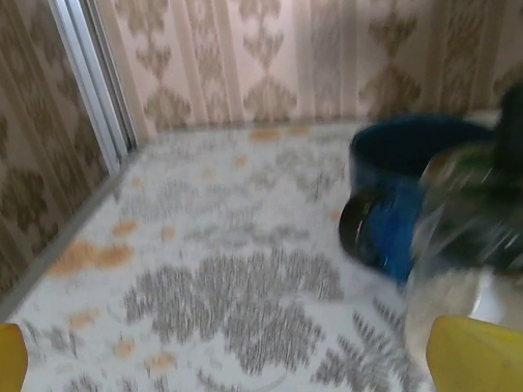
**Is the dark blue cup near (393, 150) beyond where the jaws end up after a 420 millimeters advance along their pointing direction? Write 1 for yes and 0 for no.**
0

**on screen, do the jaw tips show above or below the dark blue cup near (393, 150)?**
below

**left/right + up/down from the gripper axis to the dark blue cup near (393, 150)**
117 millimeters to the right, then 22 millimeters down

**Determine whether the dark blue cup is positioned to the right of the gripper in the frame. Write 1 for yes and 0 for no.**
1

